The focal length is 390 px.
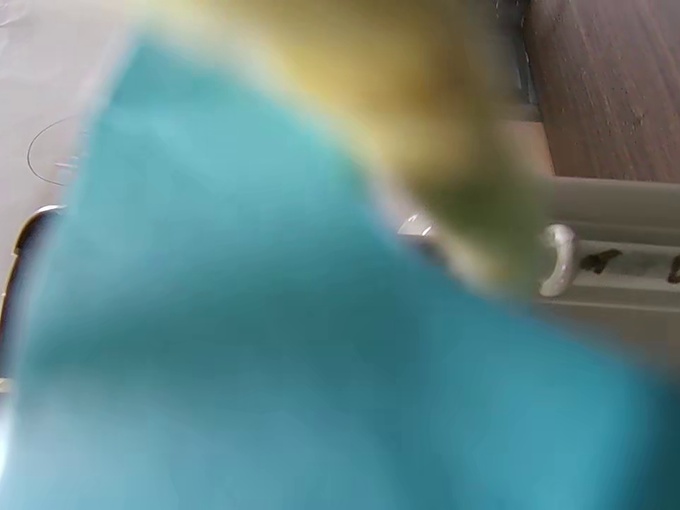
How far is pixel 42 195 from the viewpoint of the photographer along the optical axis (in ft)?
1.80

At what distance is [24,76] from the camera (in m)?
0.69

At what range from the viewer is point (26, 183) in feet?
1.83

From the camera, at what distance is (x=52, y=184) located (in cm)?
56.2

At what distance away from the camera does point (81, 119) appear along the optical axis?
25.22 inches

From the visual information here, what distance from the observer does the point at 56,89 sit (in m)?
0.68
